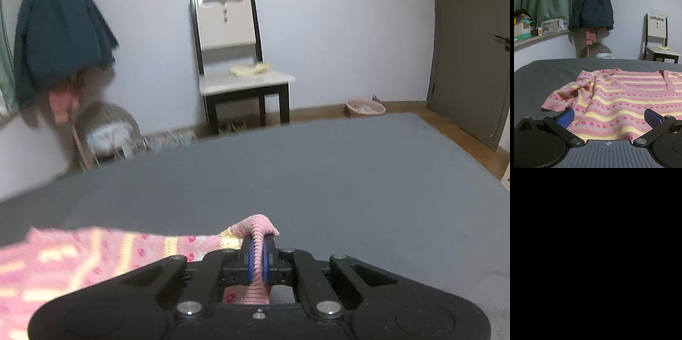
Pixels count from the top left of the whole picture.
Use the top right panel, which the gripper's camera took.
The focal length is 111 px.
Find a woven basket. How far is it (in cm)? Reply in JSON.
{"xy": [597, 51], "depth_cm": 158.7}
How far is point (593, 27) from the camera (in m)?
1.17
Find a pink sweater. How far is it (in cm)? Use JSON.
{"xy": [638, 98], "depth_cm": 28.1}
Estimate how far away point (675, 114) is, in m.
0.23
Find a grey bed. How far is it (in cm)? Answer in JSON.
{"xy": [535, 81], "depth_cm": 36.5}
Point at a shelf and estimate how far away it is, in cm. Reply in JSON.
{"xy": [527, 39], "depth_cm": 48.9}
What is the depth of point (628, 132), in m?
0.18
